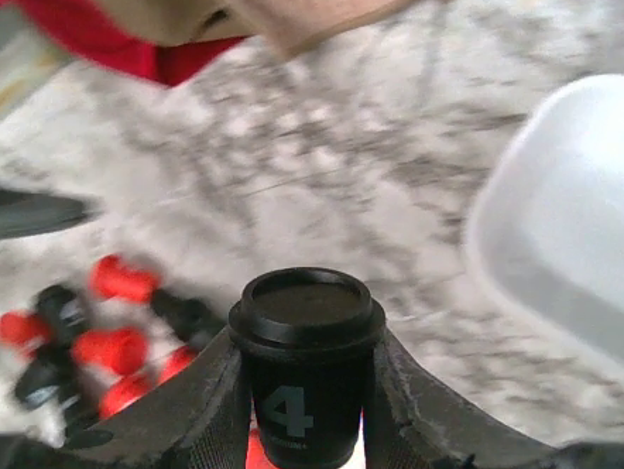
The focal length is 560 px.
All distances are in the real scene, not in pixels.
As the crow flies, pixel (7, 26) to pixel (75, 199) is 48.7 centimetres.
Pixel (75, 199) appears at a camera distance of 13.3 centimetres.
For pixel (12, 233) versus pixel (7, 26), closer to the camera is pixel (12, 233).
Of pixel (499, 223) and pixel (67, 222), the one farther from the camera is pixel (499, 223).
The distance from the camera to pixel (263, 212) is 42.7 centimetres.
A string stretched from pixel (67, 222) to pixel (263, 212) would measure 29.5 centimetres.
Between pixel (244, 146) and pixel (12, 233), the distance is 33.4 centimetres.
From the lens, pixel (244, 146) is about 45.3 centimetres away.
